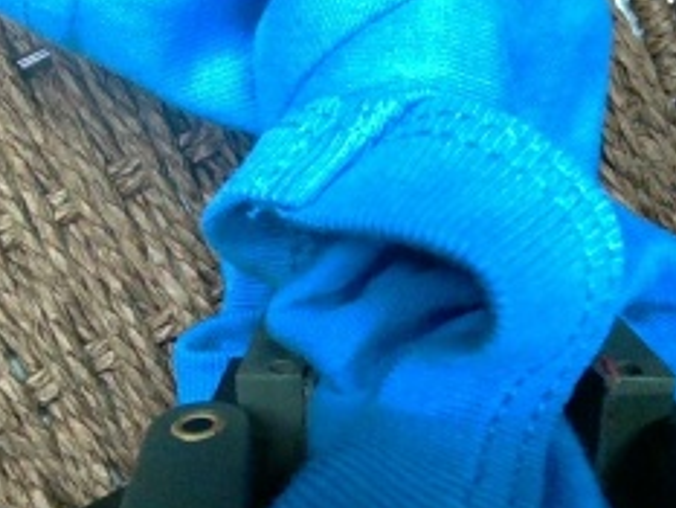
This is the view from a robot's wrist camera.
### Find a blue cloth. Give the pixel, then the depth in centimetres. Write can't see it for anything that's not in the picture.
(433, 300), 7.3 cm

### how far away is point (245, 97) from point (224, 312)
About 3.1 cm

